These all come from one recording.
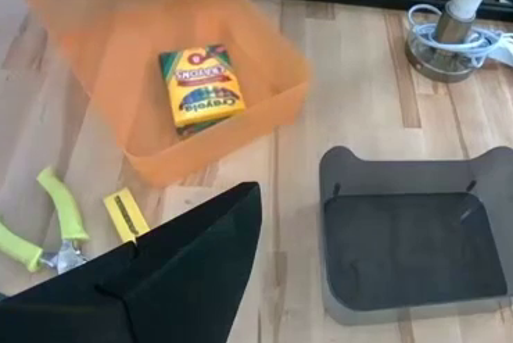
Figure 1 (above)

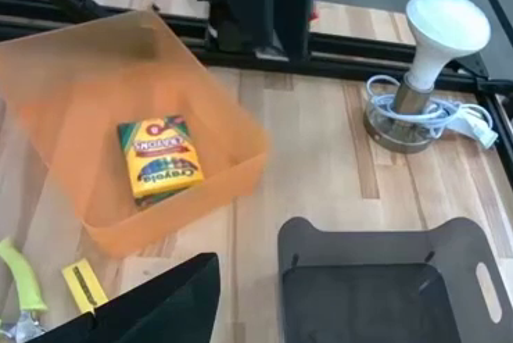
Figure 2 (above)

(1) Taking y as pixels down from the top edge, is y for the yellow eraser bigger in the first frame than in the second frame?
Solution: No
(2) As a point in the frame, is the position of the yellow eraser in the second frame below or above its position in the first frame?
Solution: Below
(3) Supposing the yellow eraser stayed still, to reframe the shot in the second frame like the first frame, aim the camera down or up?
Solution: Down
